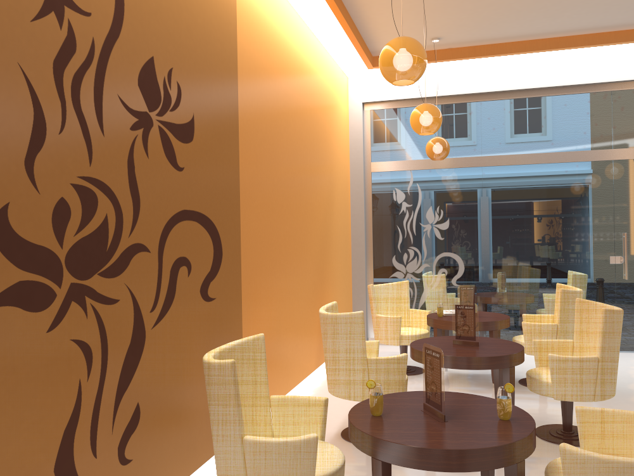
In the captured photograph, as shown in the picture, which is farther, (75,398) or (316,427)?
(316,427)

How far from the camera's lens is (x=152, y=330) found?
3.08 meters

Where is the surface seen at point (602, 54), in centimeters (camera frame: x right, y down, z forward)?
(368, -237, 725)

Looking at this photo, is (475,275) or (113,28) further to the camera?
(475,275)

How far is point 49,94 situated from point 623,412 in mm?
3003

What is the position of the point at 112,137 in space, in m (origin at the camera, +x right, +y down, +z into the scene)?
(-1.01, -0.50, 2.77)

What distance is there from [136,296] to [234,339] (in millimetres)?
1300

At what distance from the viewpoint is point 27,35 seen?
225 cm

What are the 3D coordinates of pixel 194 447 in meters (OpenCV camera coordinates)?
(-0.76, 1.31, 3.51)

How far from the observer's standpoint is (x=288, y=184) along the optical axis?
17.7 feet

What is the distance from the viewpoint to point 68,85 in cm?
247

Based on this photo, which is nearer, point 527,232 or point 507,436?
point 507,436

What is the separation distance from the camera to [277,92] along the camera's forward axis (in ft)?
16.8

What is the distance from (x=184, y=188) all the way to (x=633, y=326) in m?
6.35

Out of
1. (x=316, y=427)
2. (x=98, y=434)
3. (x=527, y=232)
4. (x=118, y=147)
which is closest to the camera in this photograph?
(x=98, y=434)

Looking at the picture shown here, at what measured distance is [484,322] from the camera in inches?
222

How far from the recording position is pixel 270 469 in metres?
2.43

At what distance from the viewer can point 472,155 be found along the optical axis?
777 cm

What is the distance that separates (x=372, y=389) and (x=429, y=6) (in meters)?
4.68

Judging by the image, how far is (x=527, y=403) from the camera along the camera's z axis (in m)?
5.14

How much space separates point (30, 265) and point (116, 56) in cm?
117

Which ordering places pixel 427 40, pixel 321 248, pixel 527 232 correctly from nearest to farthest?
pixel 321 248, pixel 427 40, pixel 527 232

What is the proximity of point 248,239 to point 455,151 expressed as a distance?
438 centimetres
